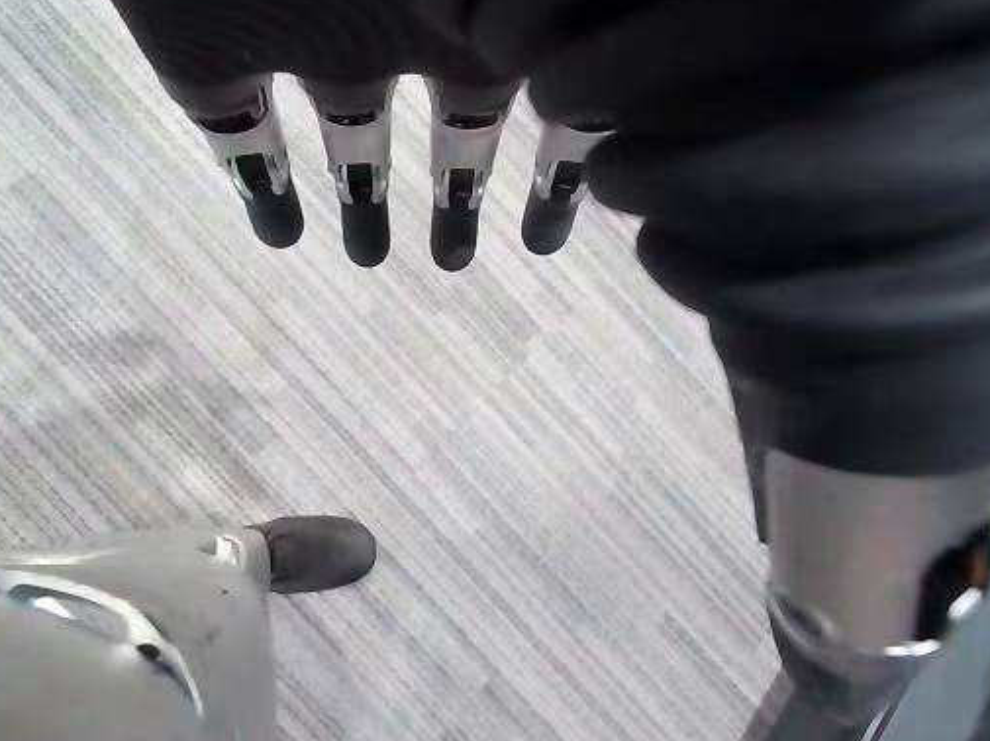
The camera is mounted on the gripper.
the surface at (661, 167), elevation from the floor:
53 centimetres
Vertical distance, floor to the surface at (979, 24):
55 centimetres
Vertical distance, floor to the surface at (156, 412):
0 centimetres
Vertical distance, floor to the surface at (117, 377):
0 centimetres
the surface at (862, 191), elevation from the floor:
54 centimetres
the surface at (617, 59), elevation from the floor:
53 centimetres
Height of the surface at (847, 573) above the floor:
51 centimetres
